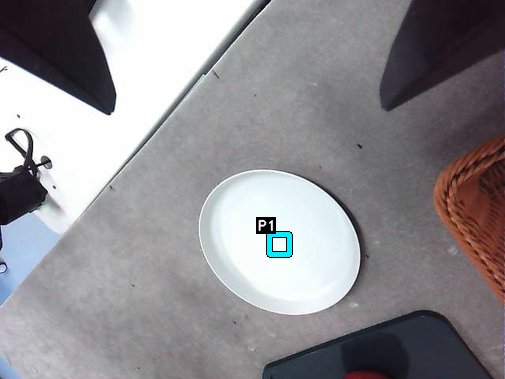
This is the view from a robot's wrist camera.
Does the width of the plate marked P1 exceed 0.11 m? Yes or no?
Yes

